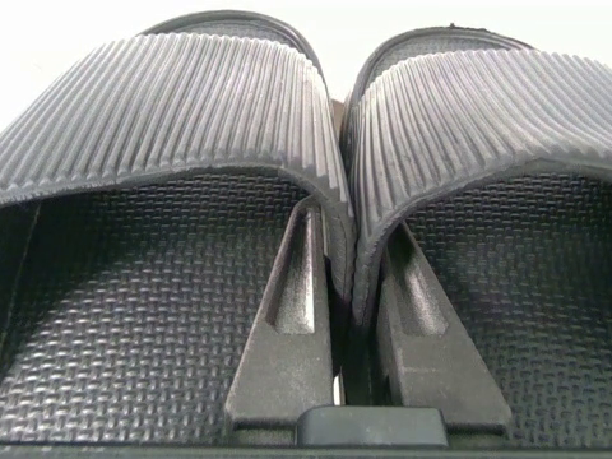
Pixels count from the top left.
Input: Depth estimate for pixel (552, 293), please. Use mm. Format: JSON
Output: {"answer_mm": 138}
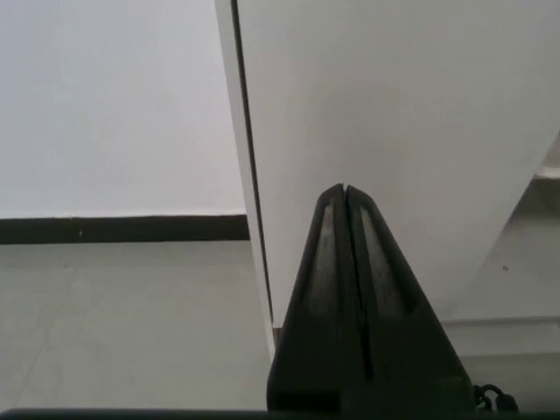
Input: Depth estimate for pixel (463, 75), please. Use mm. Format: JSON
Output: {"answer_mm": 228}
